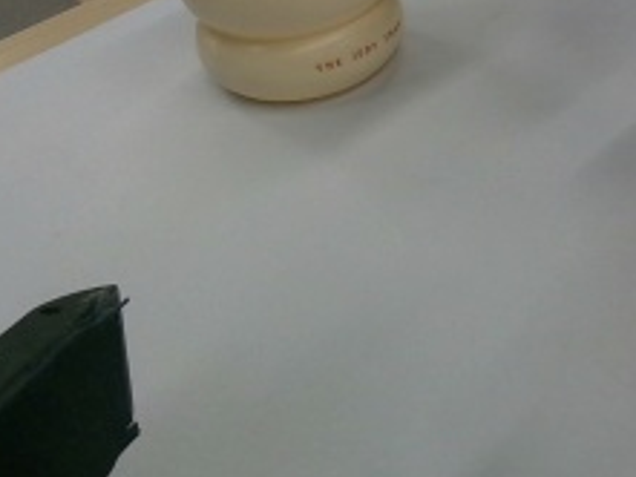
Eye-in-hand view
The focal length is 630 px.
What distance separates pixel (444, 441) from the camera?
Roughly 0.175m
What depth would a depth sensor at the camera report for pixel (323, 127)?
Roughly 0.289m
What's the depth of pixel (64, 196) in this frame?
Roughly 0.282m
How much farther into the scene does pixel (145, 283) lie than pixel (366, 380)?
Roughly 0.045m
Tell me the distance between pixel (309, 429) and pixel (64, 196).
Roughly 0.164m
How far is pixel (266, 260) from me, looking through this camera?
Roughly 0.236m
From where this photo was taken, how far away is pixel (309, 429)?
Roughly 0.185m
